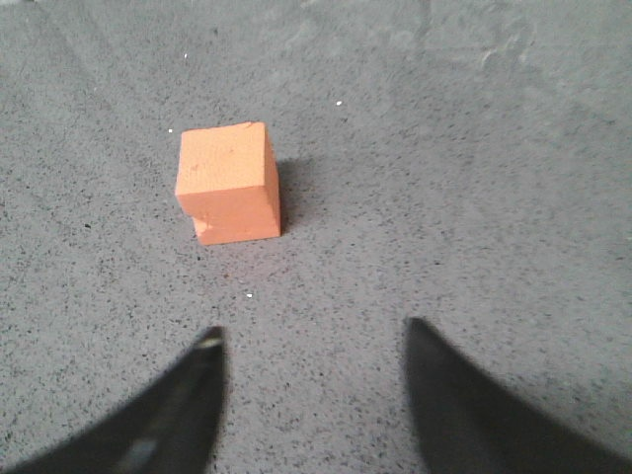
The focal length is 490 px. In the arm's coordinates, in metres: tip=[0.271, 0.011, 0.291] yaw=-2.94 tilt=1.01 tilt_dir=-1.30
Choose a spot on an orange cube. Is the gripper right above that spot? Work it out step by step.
Orange cube: at (228, 183)
Spot straight below the gripper: below the picture
Error right in the picture ≈ -0.072 m
Error up in the picture ≈ 0.167 m
Picture right, in the arm's axes = (cos(yaw), sin(yaw)) = (cos(-2.94), sin(-2.94)) = (-0.980, -0.200)
Picture up, in the arm's axes = (-sin(yaw), cos(yaw)) = (0.200, -0.980)
Move = error right * picture right + error up * picture up = -0.072 * (-0.980, -0.200) + 0.167 * (0.200, -0.980) = (0.104, -0.149) m
New position = tip + move = (0.271, 0.011) + (0.104, -0.149) = (0.375, -0.138) m
Length of the move = sqrt(0.104^2 + (-0.149)^2) = 0.182 m
Lined up (within 0.02 m)? 0.182 >= 0.02, so no
